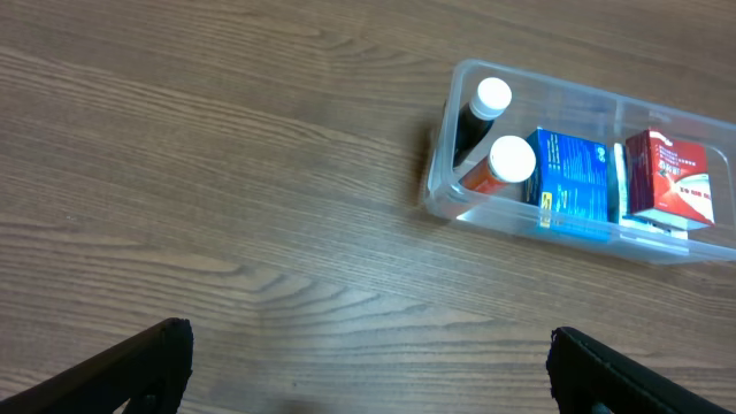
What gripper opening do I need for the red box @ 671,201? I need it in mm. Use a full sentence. Edge to edge, the red box @ 671,201 spans 77 millimeters.
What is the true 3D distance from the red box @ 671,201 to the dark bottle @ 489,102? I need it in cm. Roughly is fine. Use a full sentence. A string stretched from the red box @ 671,201 to the dark bottle @ 489,102 would measure 21 centimeters.
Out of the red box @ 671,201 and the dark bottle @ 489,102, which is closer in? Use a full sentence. Between the red box @ 671,201 and the dark bottle @ 489,102, the lens is nearest to the dark bottle.
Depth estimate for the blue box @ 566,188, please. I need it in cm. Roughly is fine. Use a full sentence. From where the picture was taken, the blue box @ 566,188 is about 38 centimeters away.
